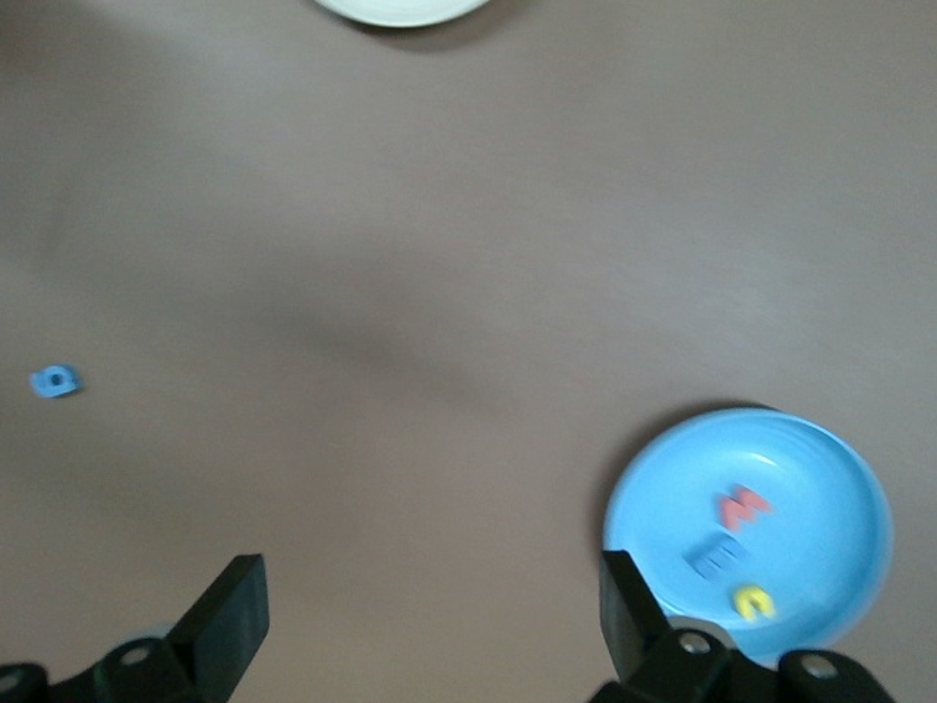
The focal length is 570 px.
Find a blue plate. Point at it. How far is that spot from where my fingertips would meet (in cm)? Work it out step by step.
Where the fingertips would meet: at (434, 560), depth: about 16.4 cm
Blue plate: at (750, 516), depth: about 42.2 cm
Forward = object depth - fingertip depth = 42.2 - 16.4 = 25.8 cm
Right of the fingertips: about 22.0 cm
Down from the fingertips: about 6.2 cm
Distance = sqrt(forward^2 + right^2 + down^2) = sqrt(25.8^2 + 22.0^2 + 6.2^2) = 34.5 cm
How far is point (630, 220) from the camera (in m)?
0.409
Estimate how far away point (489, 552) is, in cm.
45.4
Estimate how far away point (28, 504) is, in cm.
48.2
